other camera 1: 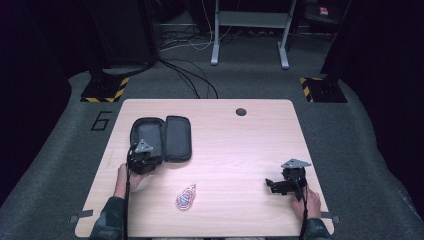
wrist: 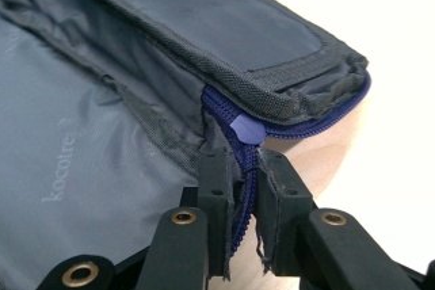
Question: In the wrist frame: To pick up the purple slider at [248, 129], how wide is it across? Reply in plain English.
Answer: About 0.014 metres.

